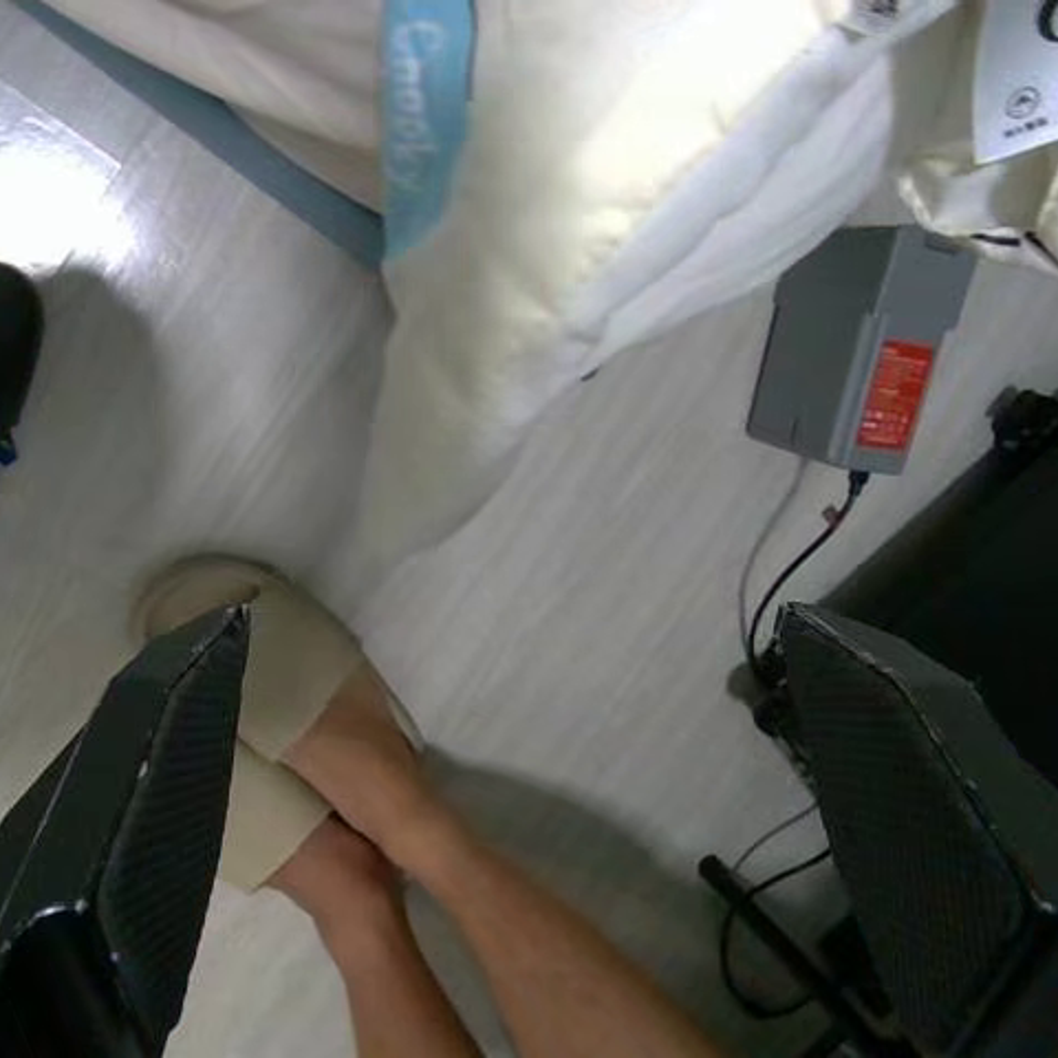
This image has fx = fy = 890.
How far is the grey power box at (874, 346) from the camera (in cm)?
67.0
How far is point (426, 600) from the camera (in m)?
0.70
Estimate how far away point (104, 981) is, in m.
0.07
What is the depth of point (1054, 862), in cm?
6.7
